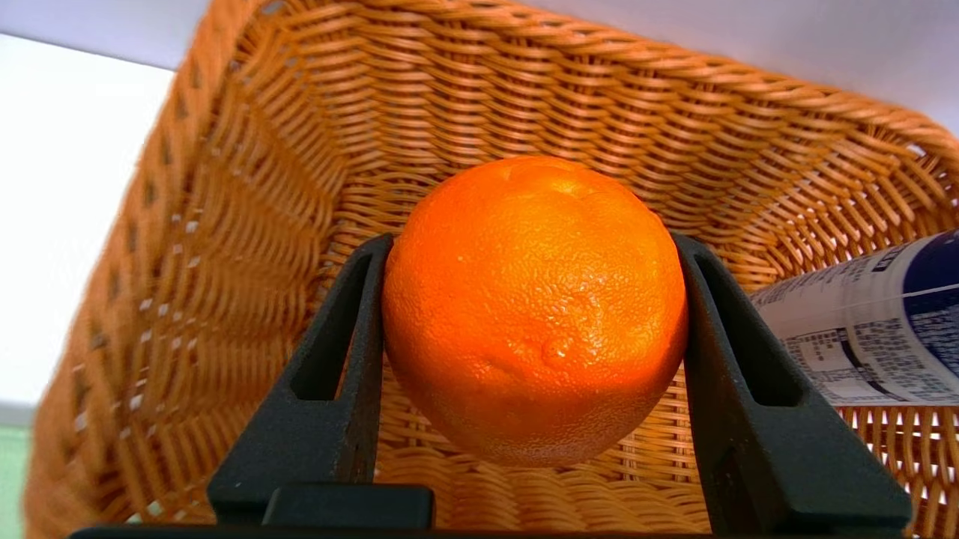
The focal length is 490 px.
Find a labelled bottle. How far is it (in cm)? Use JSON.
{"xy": [869, 314], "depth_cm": 13.9}
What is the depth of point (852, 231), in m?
0.218
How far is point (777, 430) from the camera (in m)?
0.075
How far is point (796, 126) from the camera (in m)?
0.198
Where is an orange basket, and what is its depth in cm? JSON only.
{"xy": [224, 246], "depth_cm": 15.3}
